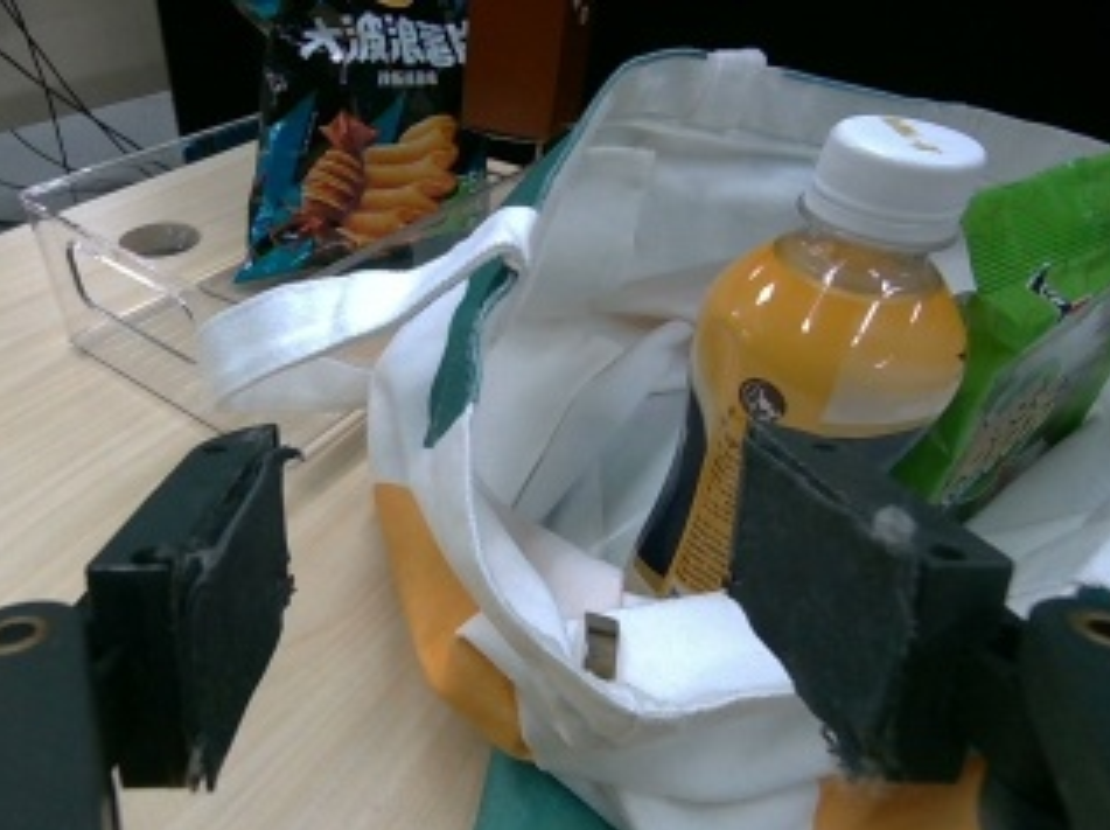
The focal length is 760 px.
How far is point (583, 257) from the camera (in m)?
0.321
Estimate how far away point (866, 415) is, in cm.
16.5
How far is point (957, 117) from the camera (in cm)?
31.9
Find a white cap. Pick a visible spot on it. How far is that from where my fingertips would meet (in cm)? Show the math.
Where the fingertips would meet: pixel (516, 471), depth ≈ 11.4 cm
White cap: pixel (919, 166), depth ≈ 14.6 cm
Forward = object depth − fingertip depth = 14.6 − 11.4 = 3.2 cm
Right of the fingertips ≈ 8.1 cm
Down from the fingertips ≈ -5.7 cm
Total distance = √(forward² + right² + down²) = √(3.2² + 8.1² + (-5.7)²) = 10.4 cm
